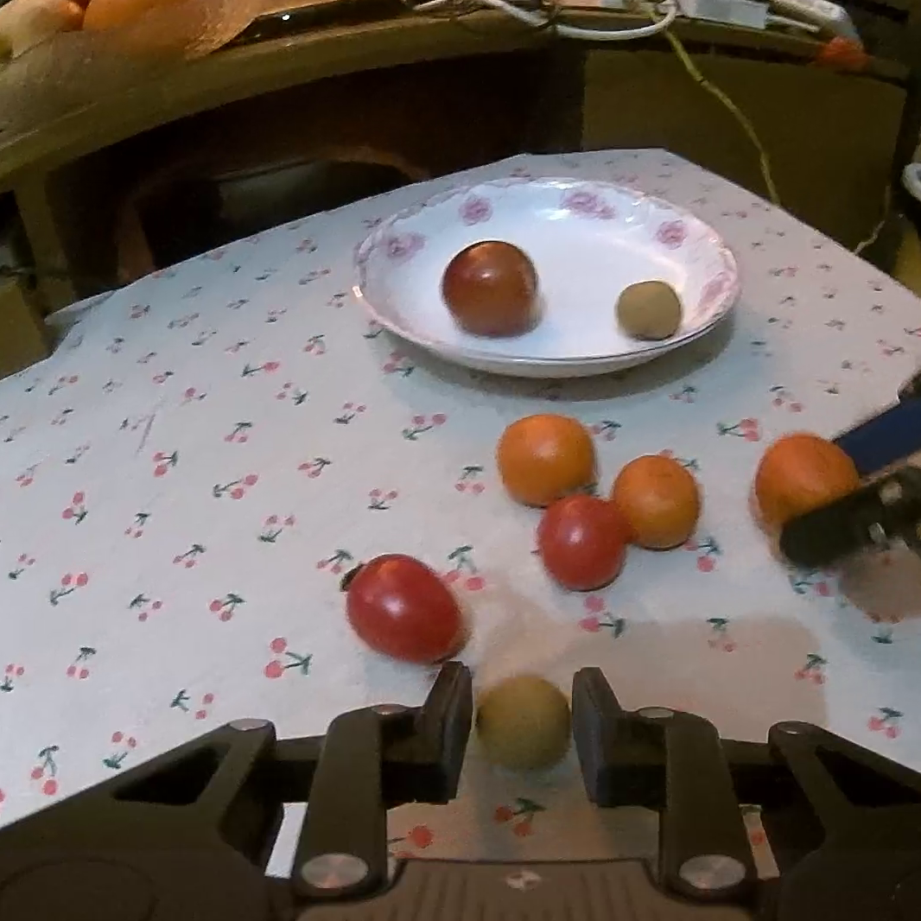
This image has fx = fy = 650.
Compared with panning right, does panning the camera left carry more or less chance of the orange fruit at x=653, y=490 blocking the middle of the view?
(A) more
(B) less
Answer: (B)
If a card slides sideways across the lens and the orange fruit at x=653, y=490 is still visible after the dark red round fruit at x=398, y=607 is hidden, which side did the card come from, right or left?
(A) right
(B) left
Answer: (B)
